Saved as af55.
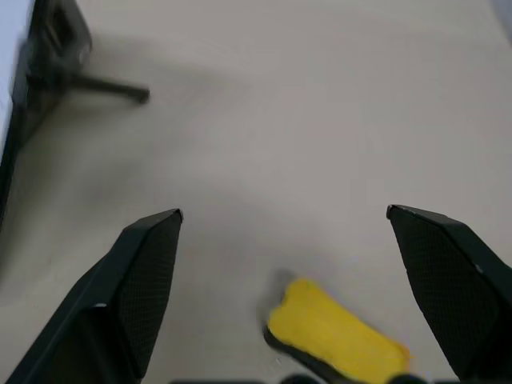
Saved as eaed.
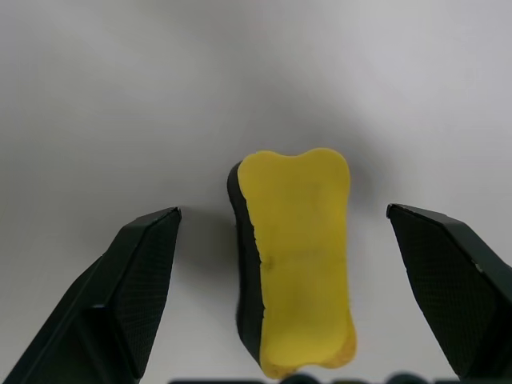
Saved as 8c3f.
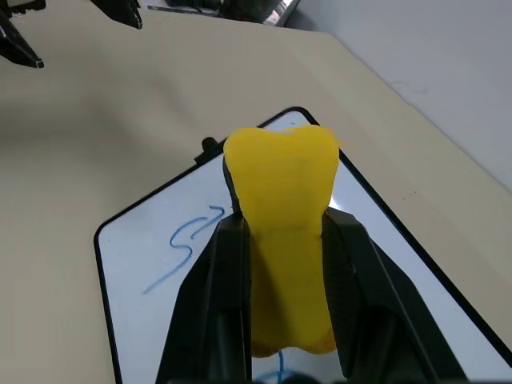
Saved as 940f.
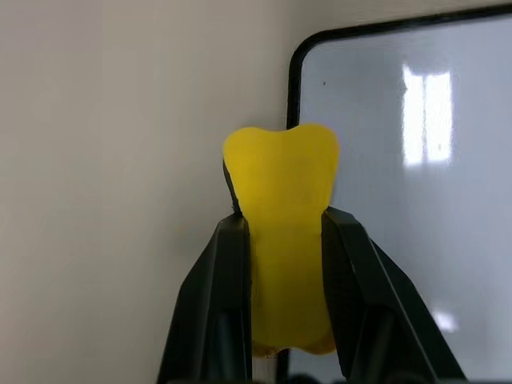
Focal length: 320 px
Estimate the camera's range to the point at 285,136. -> 9.3 centimetres.
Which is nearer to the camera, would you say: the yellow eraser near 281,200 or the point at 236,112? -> The yellow eraser near 281,200.
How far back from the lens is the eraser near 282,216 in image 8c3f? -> 9.4 centimetres.
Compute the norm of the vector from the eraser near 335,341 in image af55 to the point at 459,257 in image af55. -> 11.3 centimetres.
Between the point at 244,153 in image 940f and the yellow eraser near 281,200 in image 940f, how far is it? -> 1.8 centimetres.
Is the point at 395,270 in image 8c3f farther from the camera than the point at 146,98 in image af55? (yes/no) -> No.
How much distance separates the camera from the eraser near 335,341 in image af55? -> 16.3 centimetres.
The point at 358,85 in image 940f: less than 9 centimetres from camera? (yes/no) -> No.
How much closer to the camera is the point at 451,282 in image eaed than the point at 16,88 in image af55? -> 7.5 centimetres.
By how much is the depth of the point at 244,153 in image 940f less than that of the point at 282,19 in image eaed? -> 2.4 centimetres.
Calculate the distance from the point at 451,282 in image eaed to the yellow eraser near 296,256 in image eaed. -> 4.0 centimetres.
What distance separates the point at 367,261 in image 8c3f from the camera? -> 7.0 centimetres.
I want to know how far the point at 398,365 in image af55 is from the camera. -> 15.7 centimetres.
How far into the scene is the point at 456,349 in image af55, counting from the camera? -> 7.0 centimetres.
